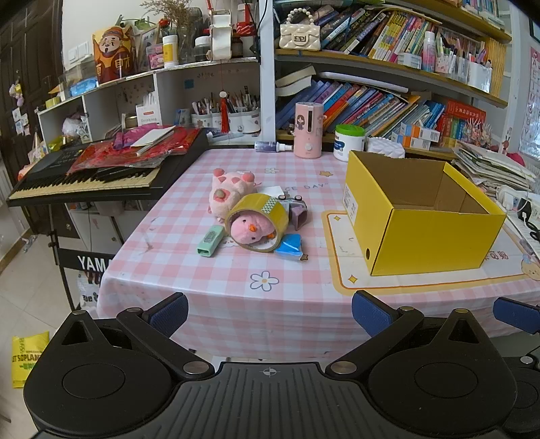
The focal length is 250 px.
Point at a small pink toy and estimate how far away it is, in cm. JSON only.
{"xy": [250, 227], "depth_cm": 37.4}
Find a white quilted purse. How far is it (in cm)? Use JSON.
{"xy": [302, 37], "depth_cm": 58.3}
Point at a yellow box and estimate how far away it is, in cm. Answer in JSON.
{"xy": [417, 215], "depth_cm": 28.7}
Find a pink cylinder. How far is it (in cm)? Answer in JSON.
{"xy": [310, 114], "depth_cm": 65.1}
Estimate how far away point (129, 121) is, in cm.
93.8
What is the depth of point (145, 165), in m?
0.598
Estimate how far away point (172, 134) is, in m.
0.746
